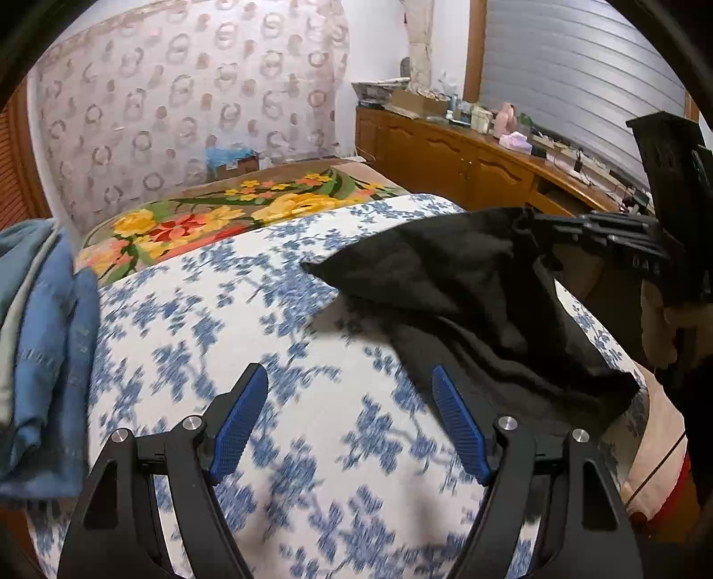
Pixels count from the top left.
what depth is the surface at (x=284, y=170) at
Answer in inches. The depth is 46.7 inches.
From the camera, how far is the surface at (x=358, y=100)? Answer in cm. Looks like 167.4 centimeters.
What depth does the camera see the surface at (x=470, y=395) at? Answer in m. About 0.085 meters.
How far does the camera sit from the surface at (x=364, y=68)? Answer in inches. Somewhere near 59.0 inches.
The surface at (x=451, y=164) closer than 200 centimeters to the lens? yes
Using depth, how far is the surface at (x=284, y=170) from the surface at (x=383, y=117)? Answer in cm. Roughly 88.2 centimeters.
